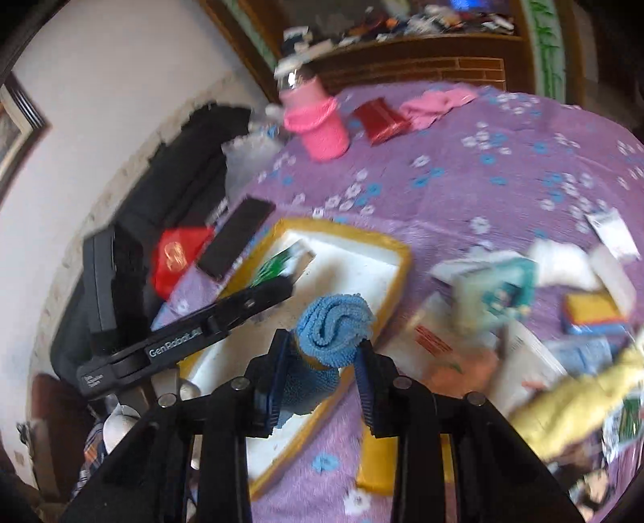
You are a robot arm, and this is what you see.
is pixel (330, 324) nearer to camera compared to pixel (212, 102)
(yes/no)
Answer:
Yes.
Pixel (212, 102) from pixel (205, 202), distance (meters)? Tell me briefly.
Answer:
About 0.659 m apart.
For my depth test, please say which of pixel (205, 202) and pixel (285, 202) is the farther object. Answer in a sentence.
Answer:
It's pixel (205, 202).
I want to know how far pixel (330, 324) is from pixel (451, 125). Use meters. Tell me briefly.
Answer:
About 0.410 m apart.
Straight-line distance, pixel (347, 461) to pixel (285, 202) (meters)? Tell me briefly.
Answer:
Straight line: 0.362 m.
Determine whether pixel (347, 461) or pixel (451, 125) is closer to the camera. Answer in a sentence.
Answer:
It's pixel (347, 461).
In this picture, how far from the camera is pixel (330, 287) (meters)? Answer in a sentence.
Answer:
It's about 0.268 m away.
